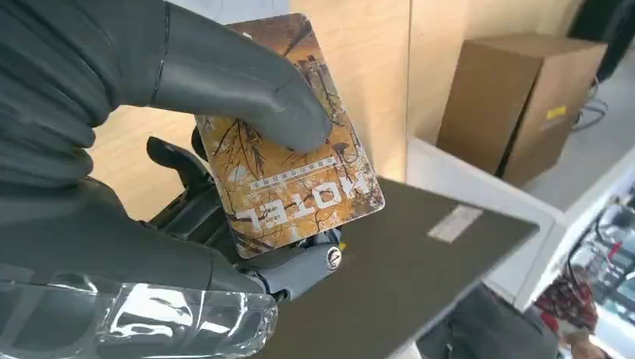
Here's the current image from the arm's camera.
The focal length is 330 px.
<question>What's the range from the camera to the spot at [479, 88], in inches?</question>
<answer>around 19.8 in</answer>
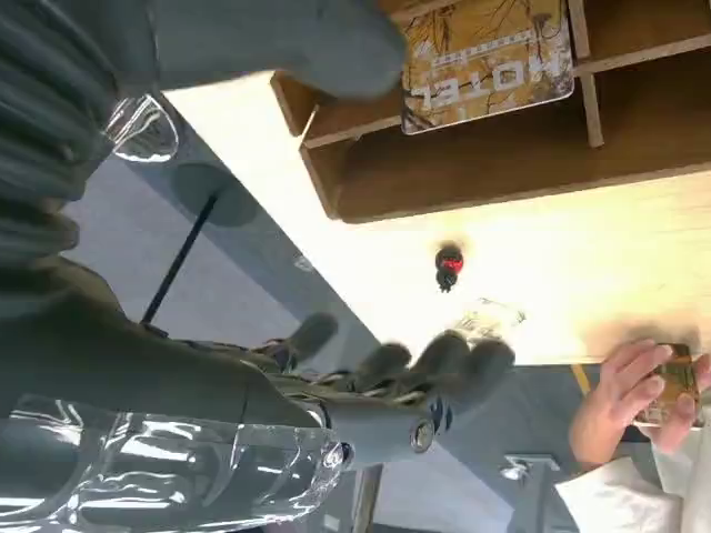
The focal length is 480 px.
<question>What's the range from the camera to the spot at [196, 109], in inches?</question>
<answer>around 13.0 in</answer>
